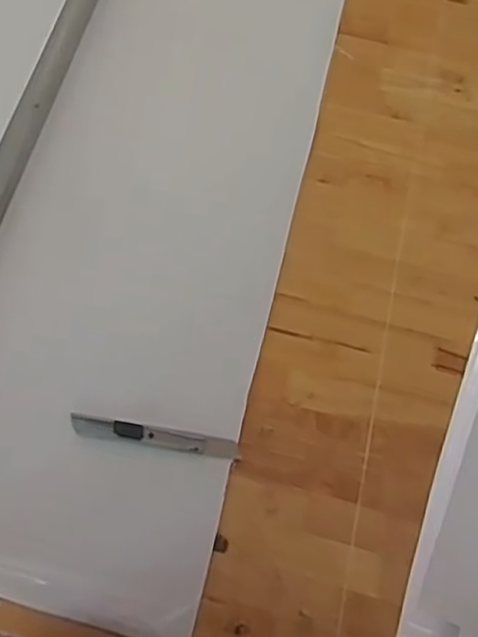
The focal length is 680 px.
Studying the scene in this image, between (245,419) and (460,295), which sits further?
(460,295)

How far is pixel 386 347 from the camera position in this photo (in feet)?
2.467

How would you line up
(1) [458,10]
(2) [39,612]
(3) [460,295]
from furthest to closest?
(1) [458,10] > (3) [460,295] > (2) [39,612]

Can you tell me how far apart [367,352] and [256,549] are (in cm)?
23.5

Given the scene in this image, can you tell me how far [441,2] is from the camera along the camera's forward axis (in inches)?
36.76

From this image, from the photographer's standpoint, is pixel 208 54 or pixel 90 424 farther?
pixel 208 54

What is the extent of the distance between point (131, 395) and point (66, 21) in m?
0.484

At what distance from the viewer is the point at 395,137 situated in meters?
0.850

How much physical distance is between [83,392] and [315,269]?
0.946ft

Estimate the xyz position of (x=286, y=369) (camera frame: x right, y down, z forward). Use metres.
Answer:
(0.050, 0.053, 0.730)

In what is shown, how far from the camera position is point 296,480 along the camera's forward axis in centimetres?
69.9

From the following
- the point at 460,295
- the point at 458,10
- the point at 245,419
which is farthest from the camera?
the point at 458,10

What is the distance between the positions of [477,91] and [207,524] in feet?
2.087

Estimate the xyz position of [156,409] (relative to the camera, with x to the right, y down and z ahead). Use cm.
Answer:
(-8.4, 9.2, 69.3)

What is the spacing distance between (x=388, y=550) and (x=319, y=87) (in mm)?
544

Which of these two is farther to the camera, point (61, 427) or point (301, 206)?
point (301, 206)

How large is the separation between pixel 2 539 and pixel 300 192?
49.2 cm

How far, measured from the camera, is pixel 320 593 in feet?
2.193

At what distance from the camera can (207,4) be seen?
87.5 centimetres

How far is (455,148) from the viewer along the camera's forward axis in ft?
2.812

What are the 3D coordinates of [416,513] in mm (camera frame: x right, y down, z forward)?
(173, 190, 694)

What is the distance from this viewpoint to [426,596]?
0.649 m

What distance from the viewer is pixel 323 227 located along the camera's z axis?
0.788 m
